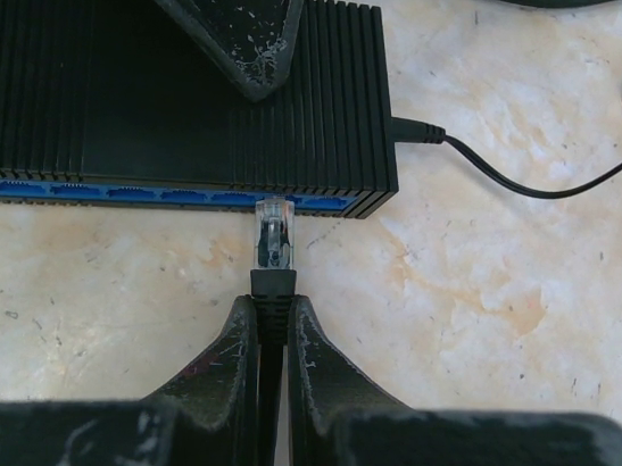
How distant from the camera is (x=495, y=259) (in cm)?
18.7

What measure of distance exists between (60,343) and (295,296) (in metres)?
0.067

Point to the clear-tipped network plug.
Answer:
[273, 229]

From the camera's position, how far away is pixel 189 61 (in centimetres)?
13.9

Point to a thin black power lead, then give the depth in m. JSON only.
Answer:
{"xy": [491, 173], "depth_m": 0.191}

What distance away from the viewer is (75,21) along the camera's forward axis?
13.2cm

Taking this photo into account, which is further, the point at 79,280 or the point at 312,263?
the point at 312,263

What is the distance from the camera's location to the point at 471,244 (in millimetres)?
185

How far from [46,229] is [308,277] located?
0.081 metres

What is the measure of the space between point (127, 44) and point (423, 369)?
0.136m

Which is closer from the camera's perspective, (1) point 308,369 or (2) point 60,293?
(1) point 308,369

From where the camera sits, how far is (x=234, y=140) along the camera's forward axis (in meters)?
0.137

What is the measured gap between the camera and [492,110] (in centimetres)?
20.5

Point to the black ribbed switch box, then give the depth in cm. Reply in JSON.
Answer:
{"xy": [36, 90], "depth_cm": 12.4}

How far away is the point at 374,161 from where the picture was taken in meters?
0.148

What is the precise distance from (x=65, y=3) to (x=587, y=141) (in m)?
0.207

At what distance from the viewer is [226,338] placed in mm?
108

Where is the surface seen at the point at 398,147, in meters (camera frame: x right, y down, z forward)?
(0.033, -0.032, 0.186)

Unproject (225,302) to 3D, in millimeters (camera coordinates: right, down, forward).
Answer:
(-26, 22, 151)

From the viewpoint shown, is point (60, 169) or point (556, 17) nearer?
point (60, 169)
